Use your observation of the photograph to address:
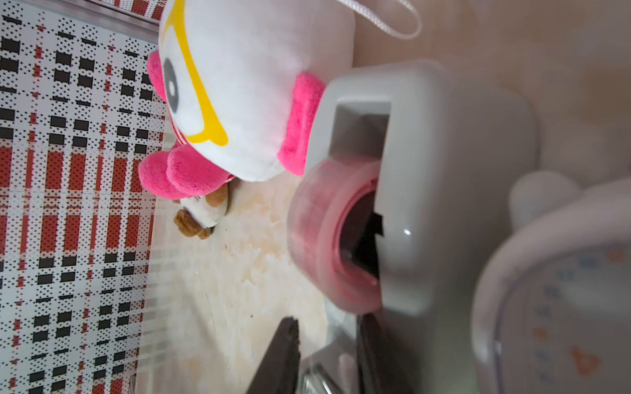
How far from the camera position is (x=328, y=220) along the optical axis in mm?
77

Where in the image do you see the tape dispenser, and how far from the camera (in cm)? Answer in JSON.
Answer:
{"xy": [446, 188], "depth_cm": 6.8}

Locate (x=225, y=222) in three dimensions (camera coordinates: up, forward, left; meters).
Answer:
(-0.022, 0.299, 0.089)

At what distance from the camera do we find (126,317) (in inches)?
27.78

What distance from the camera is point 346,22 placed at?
121 millimetres

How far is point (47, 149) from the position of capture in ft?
1.859

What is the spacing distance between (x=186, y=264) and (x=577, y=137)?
16.68 inches

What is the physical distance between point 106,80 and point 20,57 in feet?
0.405

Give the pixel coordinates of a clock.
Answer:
(610, 302)

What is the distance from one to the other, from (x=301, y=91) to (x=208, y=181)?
88 mm

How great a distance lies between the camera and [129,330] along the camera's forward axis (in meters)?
0.714

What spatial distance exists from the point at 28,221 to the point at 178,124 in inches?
25.70

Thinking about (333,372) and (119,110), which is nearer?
(333,372)

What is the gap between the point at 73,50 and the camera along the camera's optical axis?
55.7 cm

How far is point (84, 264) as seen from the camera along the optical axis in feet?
2.093

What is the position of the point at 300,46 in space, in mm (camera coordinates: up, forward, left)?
(54, 109, 6)

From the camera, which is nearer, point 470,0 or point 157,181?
point 470,0

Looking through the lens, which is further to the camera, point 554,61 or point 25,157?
point 25,157

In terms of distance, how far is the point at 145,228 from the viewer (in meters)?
0.691
